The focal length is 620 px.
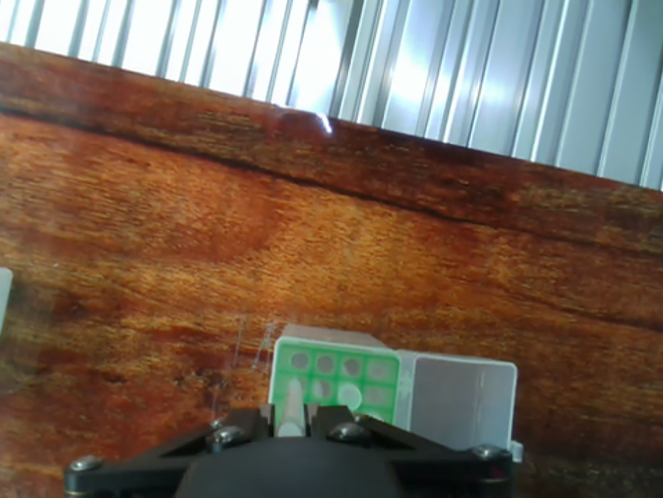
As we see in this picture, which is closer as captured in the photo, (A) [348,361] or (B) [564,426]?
(A) [348,361]

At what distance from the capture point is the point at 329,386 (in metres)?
0.421

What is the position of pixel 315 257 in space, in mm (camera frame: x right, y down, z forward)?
(-14, 8, 559)

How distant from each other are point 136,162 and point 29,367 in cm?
20.4

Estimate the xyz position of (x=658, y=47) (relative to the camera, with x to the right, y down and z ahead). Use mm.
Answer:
(296, -183, 584)

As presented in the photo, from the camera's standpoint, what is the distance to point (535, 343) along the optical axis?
1.865ft

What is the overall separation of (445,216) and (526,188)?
7.7cm

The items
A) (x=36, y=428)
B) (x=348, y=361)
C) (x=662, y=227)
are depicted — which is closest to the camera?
(x=348, y=361)

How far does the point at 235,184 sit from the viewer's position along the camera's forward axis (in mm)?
556

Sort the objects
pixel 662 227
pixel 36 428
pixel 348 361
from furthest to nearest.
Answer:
pixel 662 227, pixel 36 428, pixel 348 361

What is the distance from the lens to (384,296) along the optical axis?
1.842ft

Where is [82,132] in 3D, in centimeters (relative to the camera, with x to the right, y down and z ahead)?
(-22.3, -10.4, 54.8)

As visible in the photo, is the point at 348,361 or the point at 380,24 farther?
the point at 380,24

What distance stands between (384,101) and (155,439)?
0.365m

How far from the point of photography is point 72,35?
0.550 meters

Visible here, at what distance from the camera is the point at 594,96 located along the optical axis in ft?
1.902

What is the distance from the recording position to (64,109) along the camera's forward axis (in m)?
0.548

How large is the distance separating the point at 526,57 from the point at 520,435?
339 millimetres

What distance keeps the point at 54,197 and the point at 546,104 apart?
1.477ft

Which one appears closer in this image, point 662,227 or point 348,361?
point 348,361

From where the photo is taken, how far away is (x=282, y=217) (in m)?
0.557

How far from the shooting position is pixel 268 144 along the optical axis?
558 mm

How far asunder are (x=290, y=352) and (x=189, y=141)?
9.18 inches
